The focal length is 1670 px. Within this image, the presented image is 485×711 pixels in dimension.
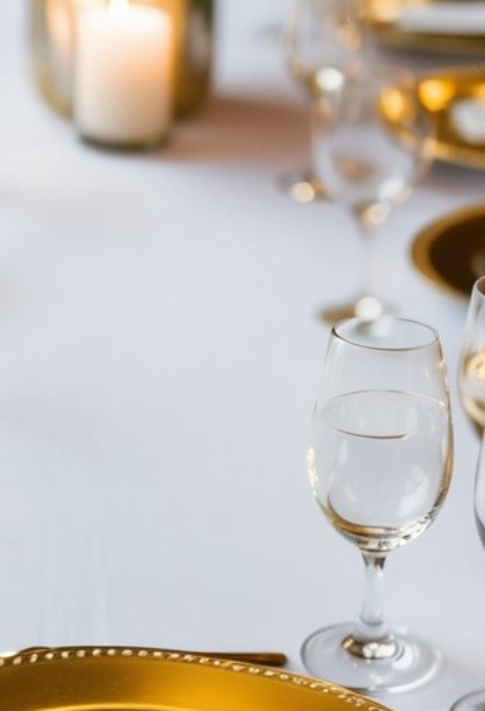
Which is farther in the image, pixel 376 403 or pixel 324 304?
pixel 324 304

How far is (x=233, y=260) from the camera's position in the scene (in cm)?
155

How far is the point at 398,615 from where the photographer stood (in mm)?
994

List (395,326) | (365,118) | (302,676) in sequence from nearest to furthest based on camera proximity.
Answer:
(302,676)
(395,326)
(365,118)

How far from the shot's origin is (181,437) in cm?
121

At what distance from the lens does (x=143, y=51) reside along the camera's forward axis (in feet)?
5.75

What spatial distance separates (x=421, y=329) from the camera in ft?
3.32

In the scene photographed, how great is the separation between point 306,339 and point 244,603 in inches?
16.5

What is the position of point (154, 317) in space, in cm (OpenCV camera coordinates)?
(-8, -3, 142)

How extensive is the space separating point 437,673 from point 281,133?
107 cm

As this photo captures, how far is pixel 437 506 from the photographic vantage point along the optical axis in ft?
2.98

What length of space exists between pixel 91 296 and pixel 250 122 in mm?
557

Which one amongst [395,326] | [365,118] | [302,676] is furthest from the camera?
[365,118]

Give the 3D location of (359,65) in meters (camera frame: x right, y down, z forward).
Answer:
(0.11, -0.28, 1.64)

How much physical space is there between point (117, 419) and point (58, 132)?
2.38 feet

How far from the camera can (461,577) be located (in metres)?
1.04

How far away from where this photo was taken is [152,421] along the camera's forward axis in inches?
48.6

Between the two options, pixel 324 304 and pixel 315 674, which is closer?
pixel 315 674

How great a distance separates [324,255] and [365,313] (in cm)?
16

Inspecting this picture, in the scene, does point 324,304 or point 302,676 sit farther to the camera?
point 324,304

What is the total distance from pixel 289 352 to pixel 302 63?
0.56 m

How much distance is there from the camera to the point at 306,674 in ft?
2.95

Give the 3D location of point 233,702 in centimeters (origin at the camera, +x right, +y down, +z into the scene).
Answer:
(0, 18, 86)
